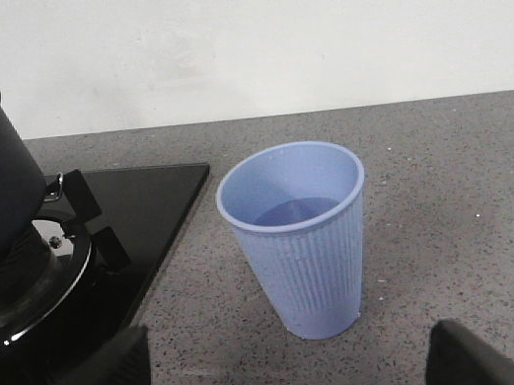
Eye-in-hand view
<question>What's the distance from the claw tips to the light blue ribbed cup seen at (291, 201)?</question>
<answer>202 millimeters</answer>
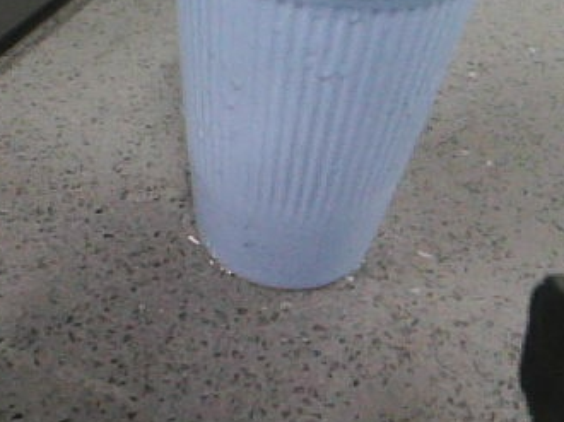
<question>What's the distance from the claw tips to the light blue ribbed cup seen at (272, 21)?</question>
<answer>80 millimeters</answer>
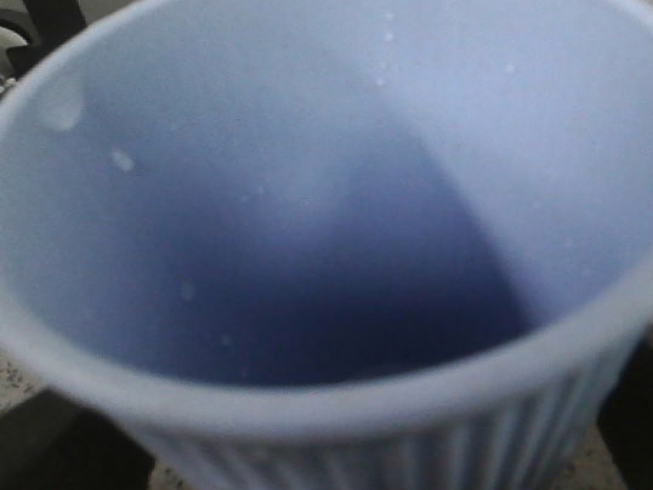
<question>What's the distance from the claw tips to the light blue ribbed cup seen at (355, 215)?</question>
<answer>29 millimeters</answer>
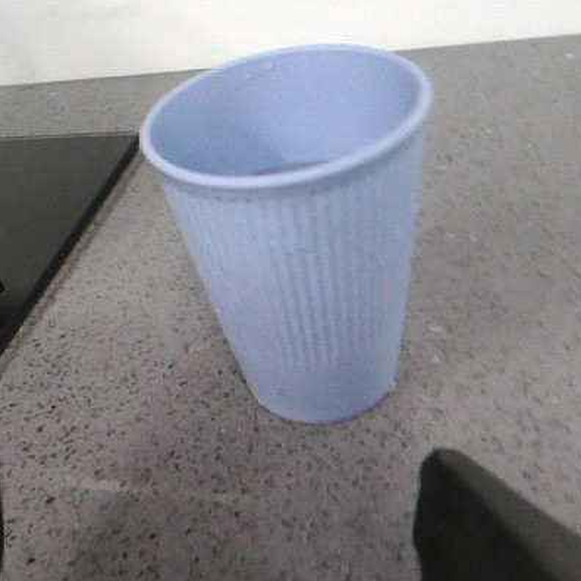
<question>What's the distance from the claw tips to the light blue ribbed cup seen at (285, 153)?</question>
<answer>161 millimeters</answer>
